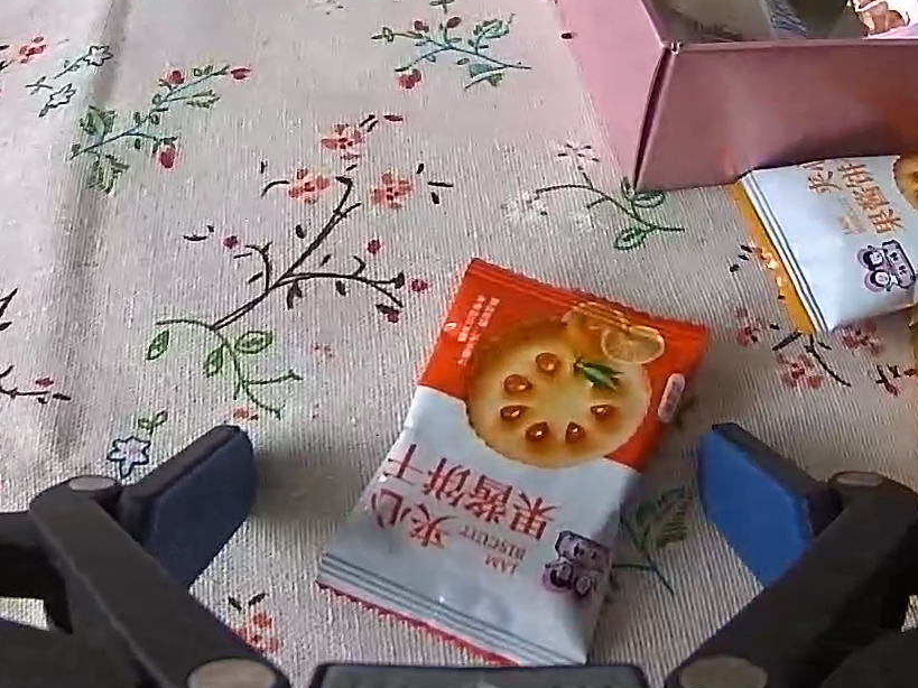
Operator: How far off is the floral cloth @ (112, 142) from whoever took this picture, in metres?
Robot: Around 0.205 metres.
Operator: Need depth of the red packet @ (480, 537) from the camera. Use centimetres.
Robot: Around 14.0 centimetres.
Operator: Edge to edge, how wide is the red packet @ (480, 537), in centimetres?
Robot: Around 4.2 centimetres.
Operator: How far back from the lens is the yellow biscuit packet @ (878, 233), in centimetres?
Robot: Around 17.3 centimetres.
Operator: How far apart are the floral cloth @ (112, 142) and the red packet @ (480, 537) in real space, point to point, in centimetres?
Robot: Around 14.0 centimetres.
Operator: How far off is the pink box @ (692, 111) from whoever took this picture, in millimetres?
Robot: Around 177 millimetres.
